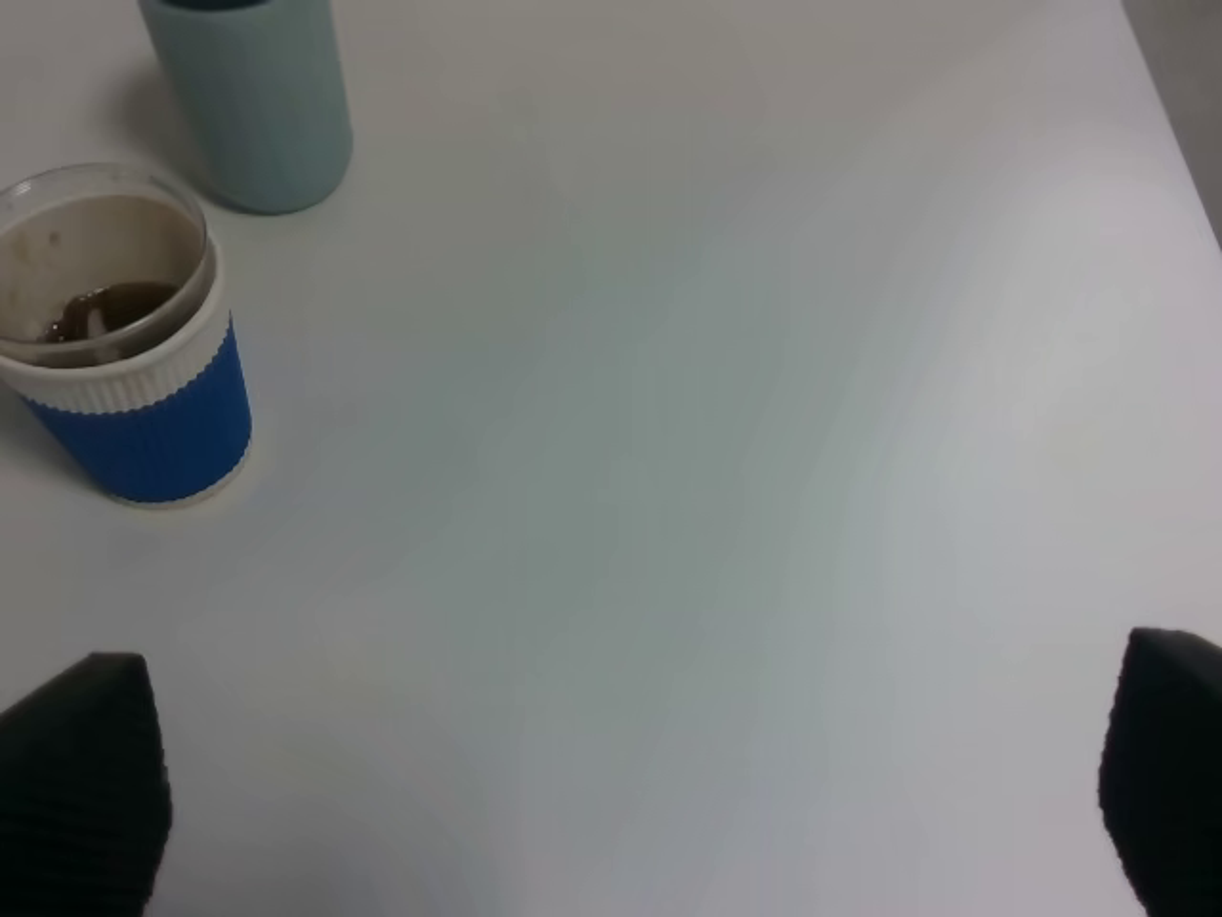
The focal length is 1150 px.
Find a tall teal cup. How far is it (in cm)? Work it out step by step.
Location: (252, 65)
Edge pixels: (184, 111), (342, 83)
Span in pixels = √((342 - 184)² + (111 - 83)²) = 160 px
Physical span ≈ 5.8 cm
Depth = focal length × physical span / span in pixels = 1150 × 5.8 / 160 = 41.7 cm
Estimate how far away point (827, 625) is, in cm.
37.1
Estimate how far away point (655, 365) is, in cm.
43.6
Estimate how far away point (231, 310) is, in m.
0.442
